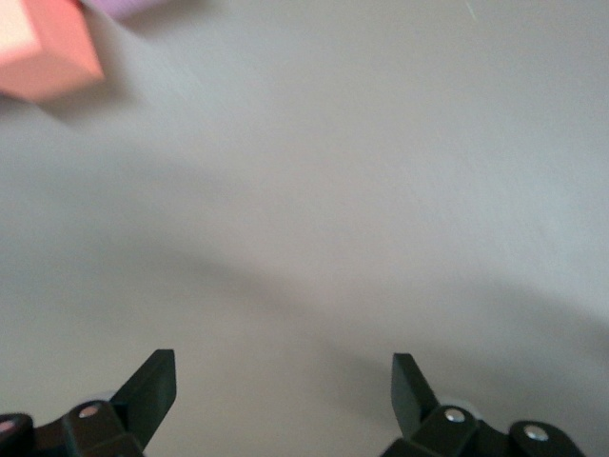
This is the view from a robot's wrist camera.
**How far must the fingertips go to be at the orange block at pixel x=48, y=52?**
About 23.4 centimeters

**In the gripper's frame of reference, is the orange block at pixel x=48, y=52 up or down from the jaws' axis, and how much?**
Up 16.6 centimeters

